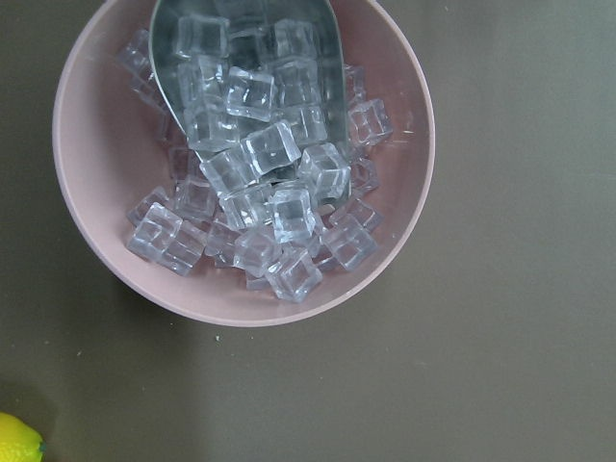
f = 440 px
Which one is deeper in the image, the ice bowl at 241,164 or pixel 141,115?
pixel 141,115
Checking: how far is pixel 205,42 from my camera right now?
about 24.0 centimeters
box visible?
no
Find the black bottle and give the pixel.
not in this picture
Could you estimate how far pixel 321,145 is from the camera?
about 25.0 centimeters
